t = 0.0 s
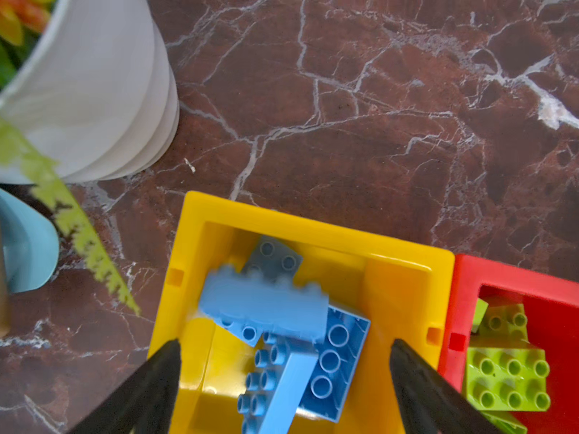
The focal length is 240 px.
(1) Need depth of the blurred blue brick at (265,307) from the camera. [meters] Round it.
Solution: 0.13 m.
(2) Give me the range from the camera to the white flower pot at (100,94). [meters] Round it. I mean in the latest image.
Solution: 0.09 m.
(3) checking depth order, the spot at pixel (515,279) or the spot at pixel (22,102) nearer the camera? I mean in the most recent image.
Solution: The spot at pixel (22,102).
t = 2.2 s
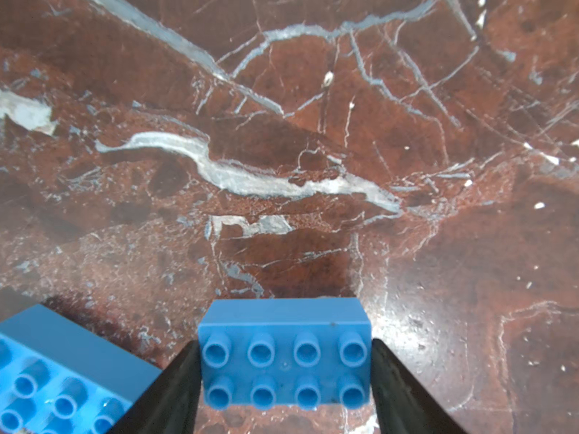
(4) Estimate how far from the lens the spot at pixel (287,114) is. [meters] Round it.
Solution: 0.10 m.
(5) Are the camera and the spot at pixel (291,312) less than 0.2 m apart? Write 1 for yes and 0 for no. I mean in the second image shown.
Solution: 1
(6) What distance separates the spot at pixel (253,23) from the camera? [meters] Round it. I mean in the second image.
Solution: 0.09 m.
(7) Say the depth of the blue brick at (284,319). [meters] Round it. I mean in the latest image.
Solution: 0.09 m.
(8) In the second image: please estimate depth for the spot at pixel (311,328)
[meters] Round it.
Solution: 0.09 m.
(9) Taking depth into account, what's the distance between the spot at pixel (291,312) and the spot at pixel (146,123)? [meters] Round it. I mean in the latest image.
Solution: 0.09 m.
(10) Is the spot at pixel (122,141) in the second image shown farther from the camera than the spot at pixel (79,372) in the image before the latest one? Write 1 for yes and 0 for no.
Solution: 0
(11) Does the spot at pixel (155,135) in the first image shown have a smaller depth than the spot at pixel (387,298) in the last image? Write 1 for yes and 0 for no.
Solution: 0
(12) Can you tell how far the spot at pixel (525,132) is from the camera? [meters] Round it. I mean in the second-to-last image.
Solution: 0.19 m.
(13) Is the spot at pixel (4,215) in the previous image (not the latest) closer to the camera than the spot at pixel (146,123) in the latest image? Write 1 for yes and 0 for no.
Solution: 0
